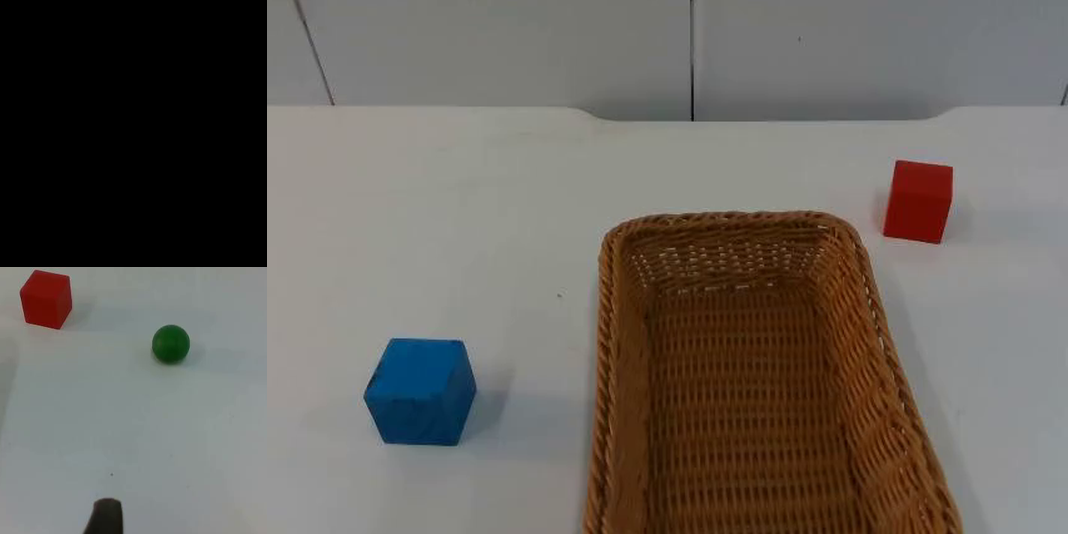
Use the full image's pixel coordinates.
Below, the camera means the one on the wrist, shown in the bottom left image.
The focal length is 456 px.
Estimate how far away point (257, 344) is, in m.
0.552
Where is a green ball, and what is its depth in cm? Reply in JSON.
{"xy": [169, 344], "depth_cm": 51.5}
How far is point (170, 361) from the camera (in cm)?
53.3
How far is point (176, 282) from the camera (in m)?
0.640
